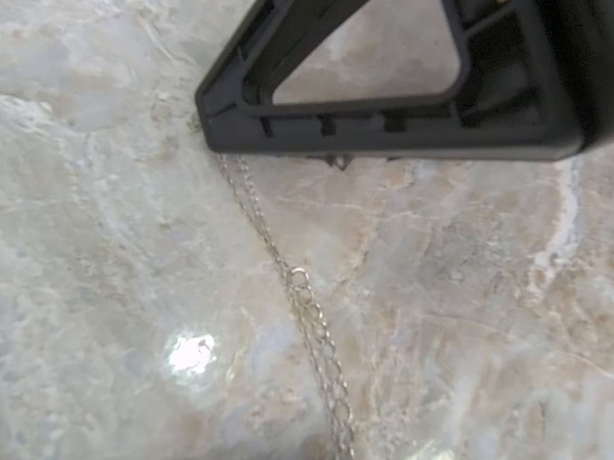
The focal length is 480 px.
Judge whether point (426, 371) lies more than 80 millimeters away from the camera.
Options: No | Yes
Yes
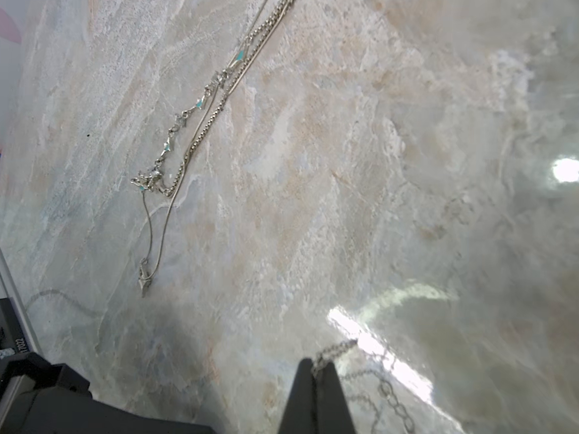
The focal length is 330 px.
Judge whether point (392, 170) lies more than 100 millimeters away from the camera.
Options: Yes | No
Yes
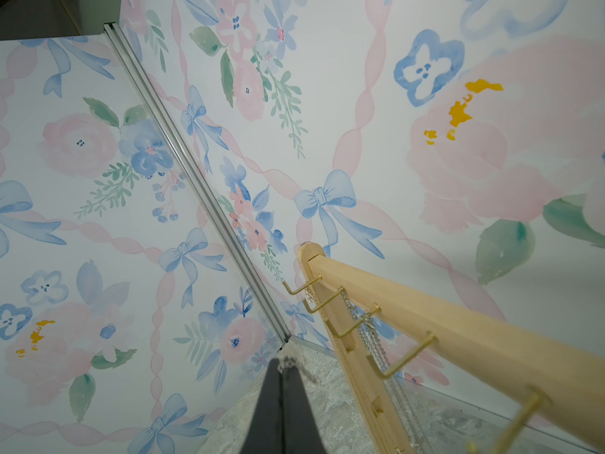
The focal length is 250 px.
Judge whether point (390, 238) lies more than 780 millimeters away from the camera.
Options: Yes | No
No
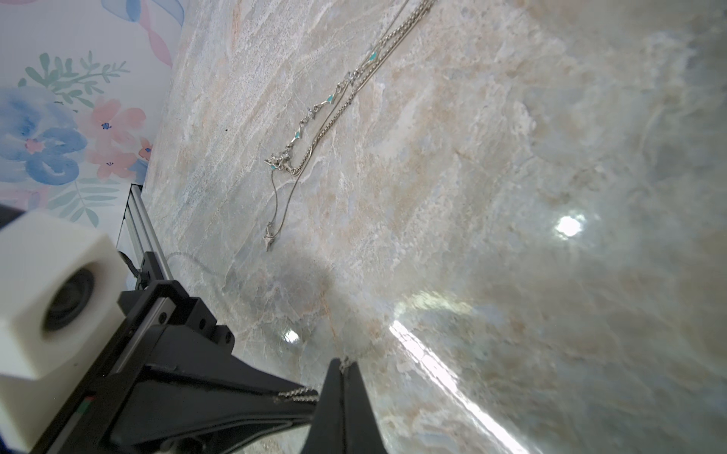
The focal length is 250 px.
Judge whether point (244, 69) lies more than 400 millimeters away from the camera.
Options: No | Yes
No
